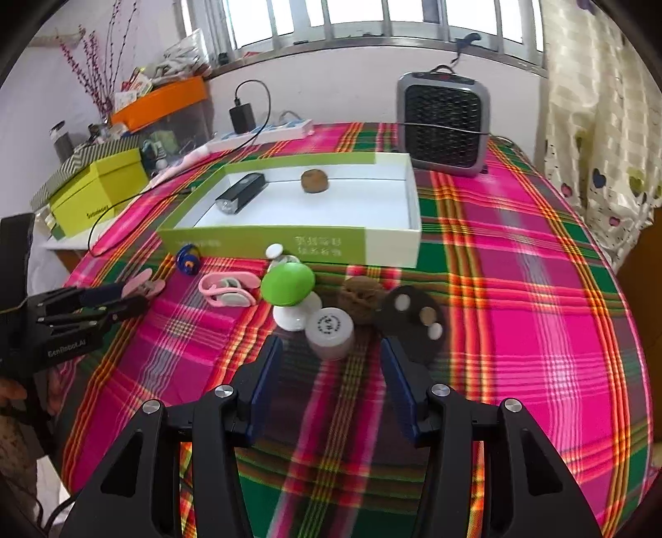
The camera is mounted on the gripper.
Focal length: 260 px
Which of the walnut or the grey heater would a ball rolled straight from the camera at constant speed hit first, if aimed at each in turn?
the walnut
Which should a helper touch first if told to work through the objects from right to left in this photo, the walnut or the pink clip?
the walnut
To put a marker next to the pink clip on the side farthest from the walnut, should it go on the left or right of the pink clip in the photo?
left
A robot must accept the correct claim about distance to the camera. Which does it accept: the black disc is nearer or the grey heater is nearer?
the black disc is nearer
